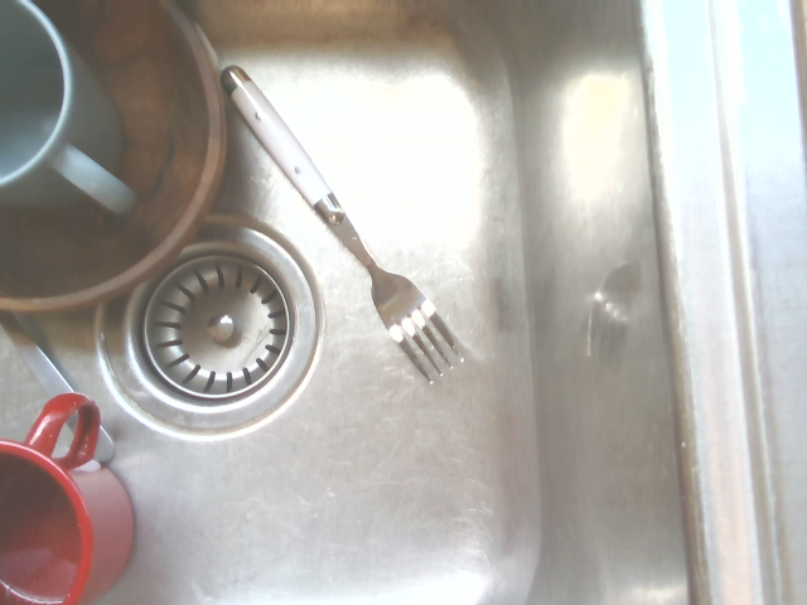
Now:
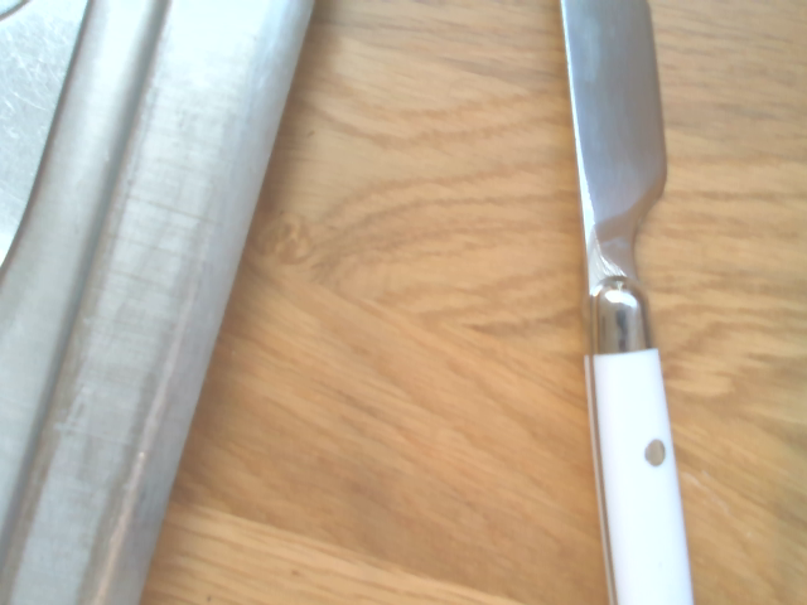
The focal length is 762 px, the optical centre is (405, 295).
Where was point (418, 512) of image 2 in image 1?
out of view
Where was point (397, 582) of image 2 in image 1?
out of view
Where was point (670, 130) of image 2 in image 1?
out of view
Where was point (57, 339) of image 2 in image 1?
out of view
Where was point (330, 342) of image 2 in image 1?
out of view
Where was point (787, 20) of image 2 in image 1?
out of view
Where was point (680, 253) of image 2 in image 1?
out of view
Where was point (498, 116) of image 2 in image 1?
out of view
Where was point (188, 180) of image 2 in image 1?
out of view
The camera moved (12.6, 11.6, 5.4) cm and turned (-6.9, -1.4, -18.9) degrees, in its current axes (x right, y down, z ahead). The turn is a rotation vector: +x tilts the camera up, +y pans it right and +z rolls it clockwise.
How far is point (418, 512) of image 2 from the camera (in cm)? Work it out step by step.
Same point in image 1: out of view, so can't triangulate
Depth ≈ 15.8 cm
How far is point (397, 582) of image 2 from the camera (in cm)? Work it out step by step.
Same point in image 1: out of view, so can't triangulate
Depth ≈ 15.8 cm
